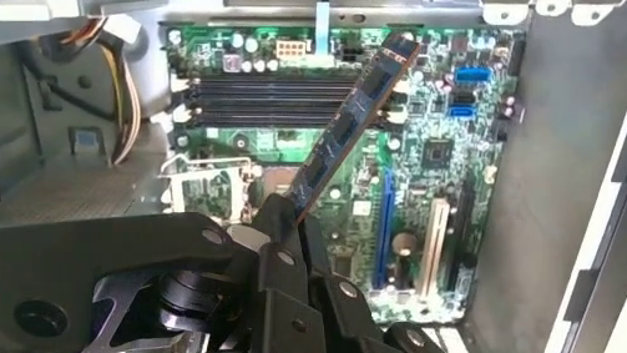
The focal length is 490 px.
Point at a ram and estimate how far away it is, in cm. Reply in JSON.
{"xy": [353, 124], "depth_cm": 14.2}
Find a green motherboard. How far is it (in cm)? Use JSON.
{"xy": [421, 155], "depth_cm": 37.0}
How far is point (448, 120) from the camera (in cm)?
35.7
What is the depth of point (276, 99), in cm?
34.7
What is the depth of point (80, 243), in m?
0.09
